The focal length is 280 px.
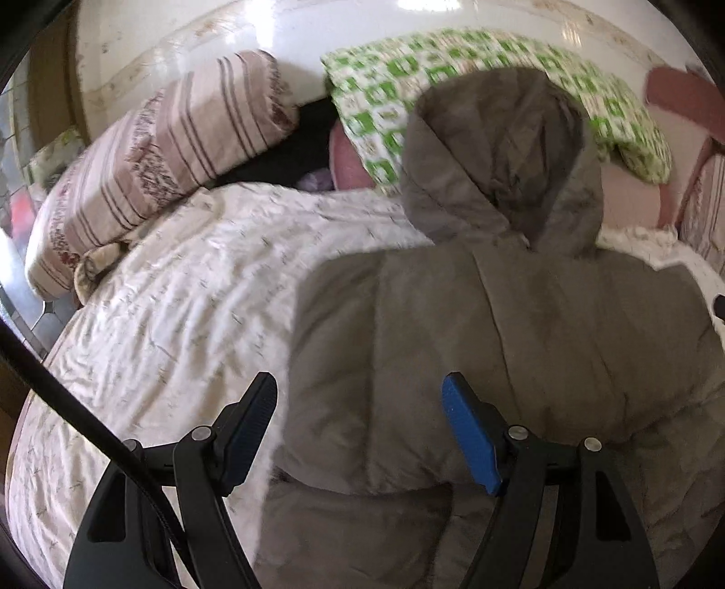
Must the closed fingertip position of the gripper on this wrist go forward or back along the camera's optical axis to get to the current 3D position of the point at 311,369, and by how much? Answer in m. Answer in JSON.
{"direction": "forward", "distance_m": 0.025}

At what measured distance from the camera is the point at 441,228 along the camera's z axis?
0.299 metres

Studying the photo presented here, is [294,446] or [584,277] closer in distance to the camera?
[294,446]

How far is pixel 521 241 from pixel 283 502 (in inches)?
13.30

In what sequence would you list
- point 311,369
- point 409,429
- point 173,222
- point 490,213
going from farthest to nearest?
point 173,222, point 490,213, point 311,369, point 409,429

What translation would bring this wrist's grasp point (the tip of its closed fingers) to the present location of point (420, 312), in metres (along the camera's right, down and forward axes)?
(0.036, -0.029, 0.036)

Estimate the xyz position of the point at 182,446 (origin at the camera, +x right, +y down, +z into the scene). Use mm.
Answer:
(-53, 43, 62)

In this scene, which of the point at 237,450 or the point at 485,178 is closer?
the point at 237,450

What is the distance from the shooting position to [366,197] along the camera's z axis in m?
0.404

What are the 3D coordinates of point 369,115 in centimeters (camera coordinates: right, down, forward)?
(1.2, -26.2, 32.7)

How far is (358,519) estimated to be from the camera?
11.0 cm

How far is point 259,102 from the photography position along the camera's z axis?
0.339 metres

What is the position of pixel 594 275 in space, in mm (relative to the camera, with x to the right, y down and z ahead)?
(196, -23, 173)

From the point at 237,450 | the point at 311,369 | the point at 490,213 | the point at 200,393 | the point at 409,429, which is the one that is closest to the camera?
the point at 237,450

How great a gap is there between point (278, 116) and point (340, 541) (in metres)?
0.520

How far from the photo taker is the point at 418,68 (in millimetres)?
289

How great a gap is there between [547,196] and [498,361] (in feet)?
0.996

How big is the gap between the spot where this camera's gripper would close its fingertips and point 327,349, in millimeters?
38

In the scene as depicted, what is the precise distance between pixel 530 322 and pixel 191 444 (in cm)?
17.6

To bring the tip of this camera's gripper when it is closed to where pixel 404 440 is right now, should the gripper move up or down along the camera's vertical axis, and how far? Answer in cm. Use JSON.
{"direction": "down", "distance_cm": 3.0}

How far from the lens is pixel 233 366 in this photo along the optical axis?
0.229 meters

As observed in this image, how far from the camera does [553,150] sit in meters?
0.260

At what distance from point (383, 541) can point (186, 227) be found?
0.497 meters

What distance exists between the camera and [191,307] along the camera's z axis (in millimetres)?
295

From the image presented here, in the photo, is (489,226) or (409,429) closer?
(409,429)

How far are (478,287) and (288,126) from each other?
42.1cm

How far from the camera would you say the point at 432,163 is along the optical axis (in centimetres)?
26.3
